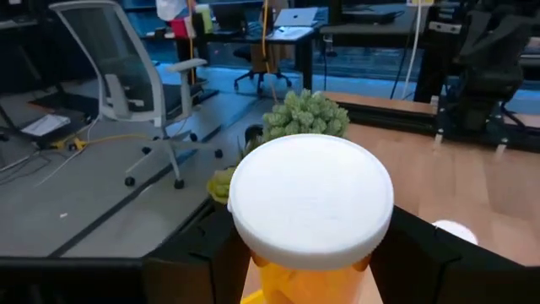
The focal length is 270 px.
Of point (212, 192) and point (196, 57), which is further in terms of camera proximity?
point (196, 57)

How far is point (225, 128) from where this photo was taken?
251.2cm

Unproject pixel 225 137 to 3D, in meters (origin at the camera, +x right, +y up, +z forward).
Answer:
(-0.407, 0.153, 2.374)

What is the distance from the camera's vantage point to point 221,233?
70 millimetres

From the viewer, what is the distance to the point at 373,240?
0.205 feet

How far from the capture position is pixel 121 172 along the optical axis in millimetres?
2035

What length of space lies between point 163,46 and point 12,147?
5.454 feet

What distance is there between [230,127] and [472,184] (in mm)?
2211

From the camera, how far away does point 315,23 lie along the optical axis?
2091mm

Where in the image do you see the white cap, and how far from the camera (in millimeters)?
(312, 203), 68 millimeters

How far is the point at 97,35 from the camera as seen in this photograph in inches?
56.71

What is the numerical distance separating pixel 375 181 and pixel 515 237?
0.430 metres

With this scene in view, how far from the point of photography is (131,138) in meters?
2.489

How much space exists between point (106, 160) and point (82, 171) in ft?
0.606

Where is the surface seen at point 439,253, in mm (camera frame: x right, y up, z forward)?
(36, -21, 59)

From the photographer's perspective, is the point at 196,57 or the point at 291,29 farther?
the point at 196,57

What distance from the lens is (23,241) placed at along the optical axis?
1.541 metres

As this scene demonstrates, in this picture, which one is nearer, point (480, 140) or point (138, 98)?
point (480, 140)
